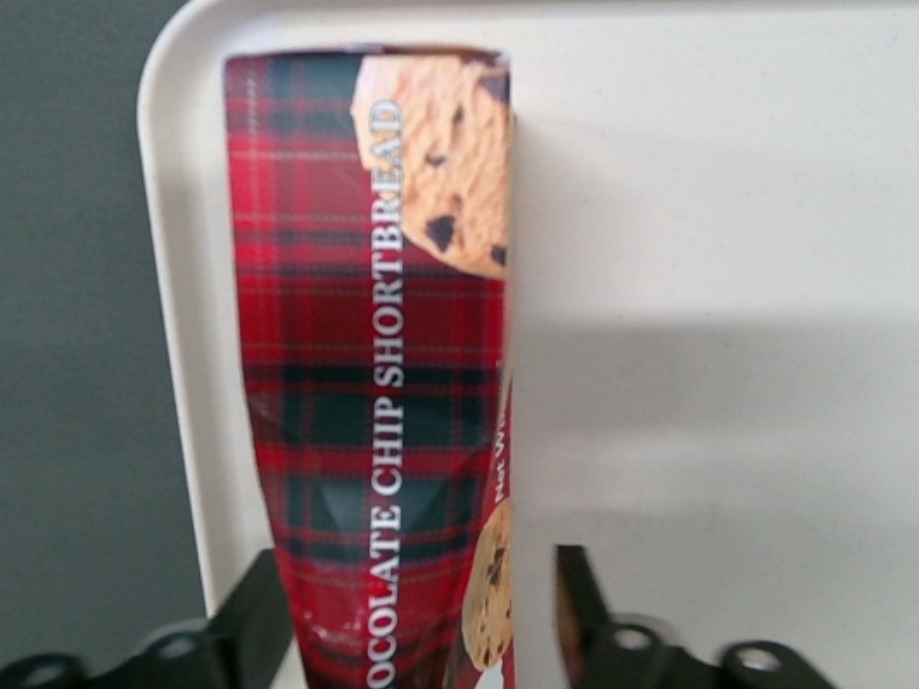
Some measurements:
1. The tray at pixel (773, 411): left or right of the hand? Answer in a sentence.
To line up with the tray at pixel (773, 411), the gripper must shift right.
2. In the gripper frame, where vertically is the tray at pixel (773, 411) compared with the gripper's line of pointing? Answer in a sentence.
On the wrist cam picture, the tray at pixel (773, 411) is away from where the fingers aim, vertically, by 3.2 centimeters up.
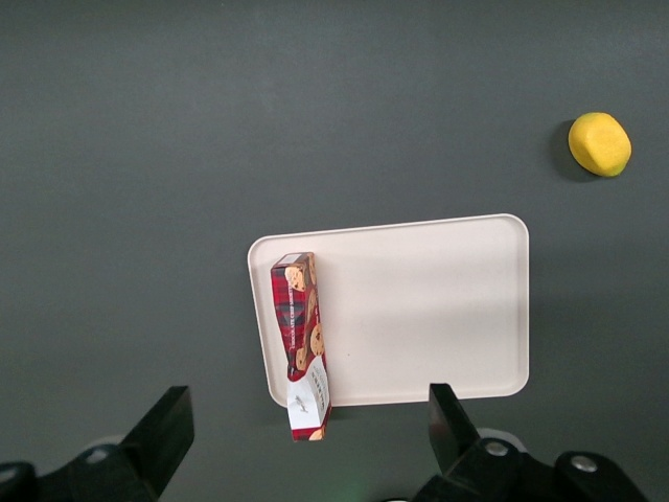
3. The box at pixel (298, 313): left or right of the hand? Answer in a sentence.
To line up with the box at pixel (298, 313), the gripper must shift left.
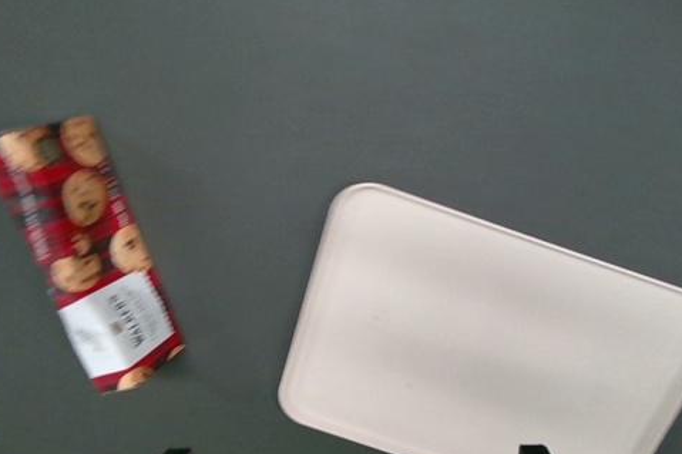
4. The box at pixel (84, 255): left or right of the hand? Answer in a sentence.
To line up with the box at pixel (84, 255), the gripper must shift left.
